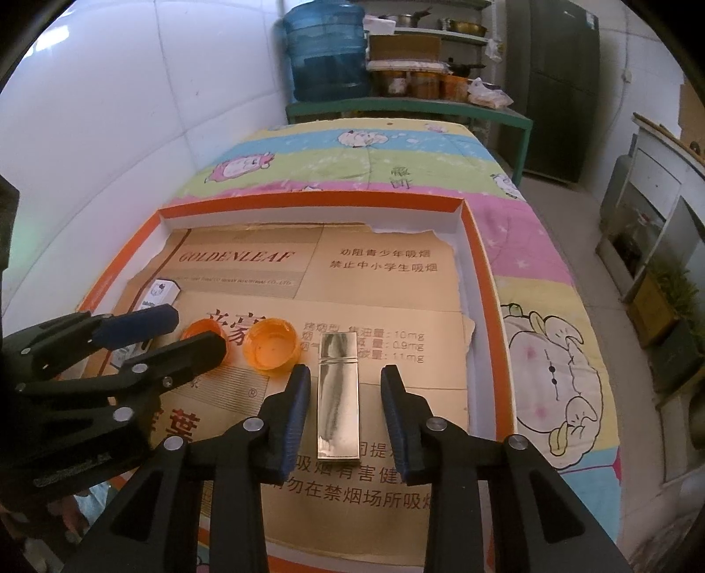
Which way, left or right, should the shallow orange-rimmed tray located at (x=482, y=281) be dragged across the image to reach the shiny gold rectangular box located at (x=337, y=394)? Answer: left
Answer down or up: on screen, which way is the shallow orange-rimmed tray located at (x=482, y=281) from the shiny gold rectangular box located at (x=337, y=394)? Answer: up
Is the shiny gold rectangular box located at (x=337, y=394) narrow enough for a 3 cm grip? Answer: Yes.
